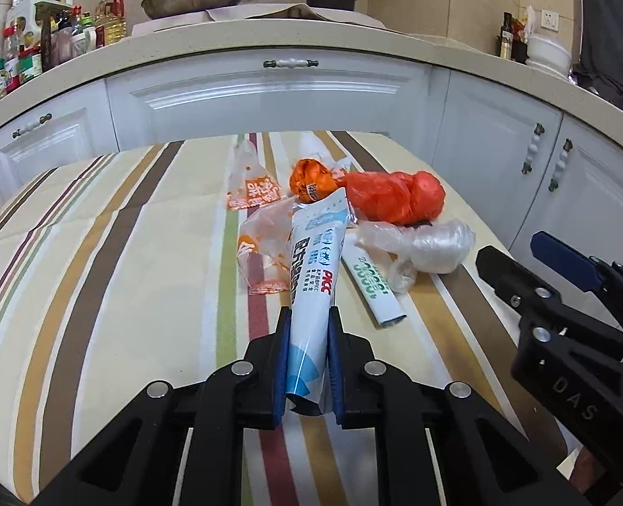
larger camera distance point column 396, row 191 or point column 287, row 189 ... point column 287, row 189
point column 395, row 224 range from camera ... 238 mm
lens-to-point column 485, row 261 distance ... 120 mm
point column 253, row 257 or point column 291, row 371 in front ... point column 291, row 371
